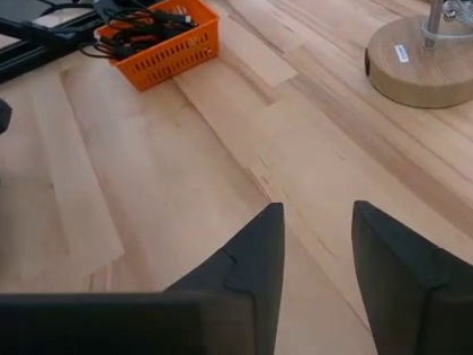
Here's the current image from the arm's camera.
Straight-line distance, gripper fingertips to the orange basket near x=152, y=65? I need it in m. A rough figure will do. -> around 0.43 m
